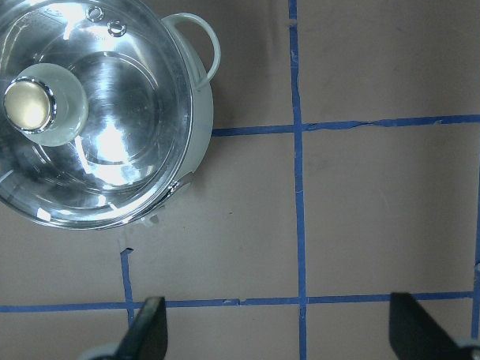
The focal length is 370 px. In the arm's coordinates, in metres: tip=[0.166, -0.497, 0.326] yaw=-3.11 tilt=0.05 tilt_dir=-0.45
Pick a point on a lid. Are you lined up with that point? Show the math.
Lid: at (35, 10)
Spot straight below the gripper: (268, 192)
Error right in the picture: about -0.220 m
Error up in the picture: about 0.199 m
Picture right, in the arm's axes = (cos(yaw), sin(yaw)) = (cos(-3.11), sin(-3.11)) = (-1.000, -0.032)
Picture up, in the arm's axes = (-sin(yaw), cos(yaw)) = (0.032, -1.000)
Move = error right * picture right + error up * picture up = -0.220 * (-1.000, -0.032) + 0.199 * (0.032, -1.000) = (0.226, -0.192) m
Goal = tip + move = (0.166, -0.497) + (0.226, -0.192) = (0.392, -0.689) m
Distance to move = sqrt(0.226^2 + (-0.192)^2) = 0.297 m
Lined up (within 0.02 m)? 0.297 >= 0.02, so no
